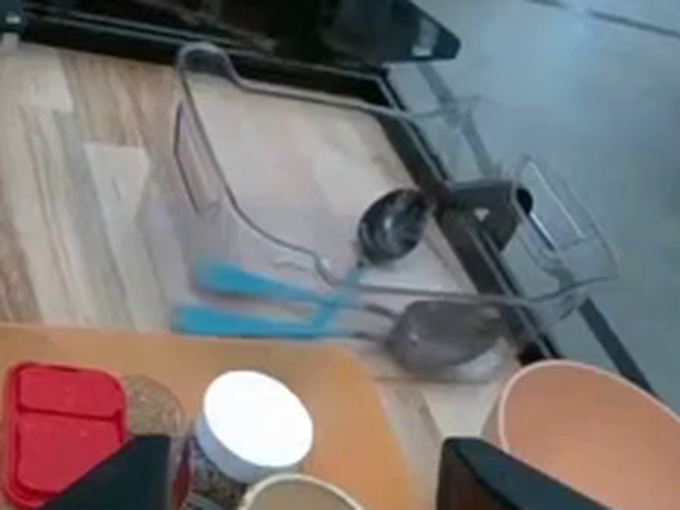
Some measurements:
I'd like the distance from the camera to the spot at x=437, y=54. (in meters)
0.539 meters
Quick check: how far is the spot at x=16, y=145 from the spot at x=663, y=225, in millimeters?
2798 millimeters
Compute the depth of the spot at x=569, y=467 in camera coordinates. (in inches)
21.8 inches
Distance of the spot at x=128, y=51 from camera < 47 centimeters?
No
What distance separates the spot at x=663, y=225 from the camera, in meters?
3.120 meters
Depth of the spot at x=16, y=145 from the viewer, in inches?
23.1 inches
